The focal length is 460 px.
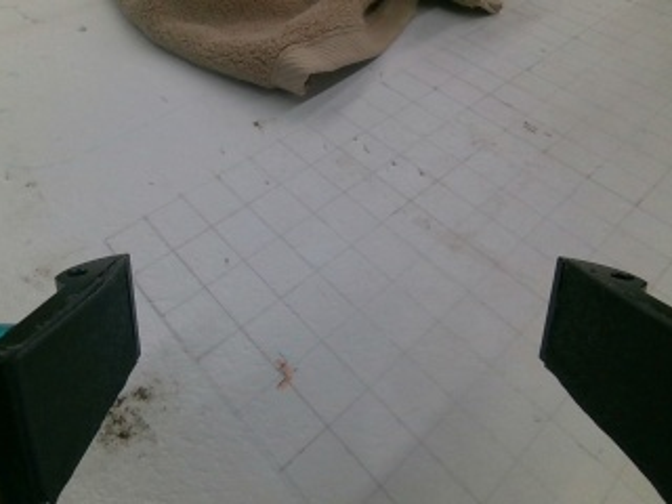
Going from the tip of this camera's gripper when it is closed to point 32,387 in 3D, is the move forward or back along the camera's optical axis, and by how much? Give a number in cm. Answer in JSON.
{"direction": "back", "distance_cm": 5.7}

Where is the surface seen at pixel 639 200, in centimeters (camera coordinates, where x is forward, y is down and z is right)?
(22.8, -2.4, 14.3)

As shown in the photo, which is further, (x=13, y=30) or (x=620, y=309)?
(x=13, y=30)

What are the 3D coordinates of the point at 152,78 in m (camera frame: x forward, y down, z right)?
(0.258, -0.102, -0.108)

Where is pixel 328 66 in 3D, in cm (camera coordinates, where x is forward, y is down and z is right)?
(24.5, -10.0, -0.4)

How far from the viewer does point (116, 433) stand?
143 millimetres

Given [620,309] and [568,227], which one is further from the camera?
[568,227]

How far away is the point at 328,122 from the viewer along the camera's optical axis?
0.804ft

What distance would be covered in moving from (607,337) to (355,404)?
90 mm

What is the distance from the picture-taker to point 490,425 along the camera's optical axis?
158 millimetres

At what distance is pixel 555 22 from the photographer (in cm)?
32.9

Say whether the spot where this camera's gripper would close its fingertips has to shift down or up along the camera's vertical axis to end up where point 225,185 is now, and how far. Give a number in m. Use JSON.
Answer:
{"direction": "up", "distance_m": 0.039}

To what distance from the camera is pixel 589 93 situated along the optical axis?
27.9 centimetres

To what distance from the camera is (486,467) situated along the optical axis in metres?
0.150

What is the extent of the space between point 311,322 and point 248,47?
0.160 metres

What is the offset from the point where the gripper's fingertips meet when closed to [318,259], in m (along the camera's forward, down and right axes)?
(0.078, -0.004, -0.007)

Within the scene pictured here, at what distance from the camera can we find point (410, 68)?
282 mm

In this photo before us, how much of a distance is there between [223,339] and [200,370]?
0.014 meters

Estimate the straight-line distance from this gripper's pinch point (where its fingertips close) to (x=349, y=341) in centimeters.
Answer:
6.3

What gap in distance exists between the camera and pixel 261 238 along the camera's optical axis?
196 millimetres

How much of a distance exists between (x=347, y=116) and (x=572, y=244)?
4.98 inches

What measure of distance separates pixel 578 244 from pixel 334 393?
128 millimetres

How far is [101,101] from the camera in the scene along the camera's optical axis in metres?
0.242

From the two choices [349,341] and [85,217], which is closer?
[349,341]

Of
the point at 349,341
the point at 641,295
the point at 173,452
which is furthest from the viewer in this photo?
the point at 349,341

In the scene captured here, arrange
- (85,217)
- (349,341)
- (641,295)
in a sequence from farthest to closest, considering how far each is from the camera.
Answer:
(85,217)
(349,341)
(641,295)

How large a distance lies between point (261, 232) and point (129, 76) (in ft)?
0.469
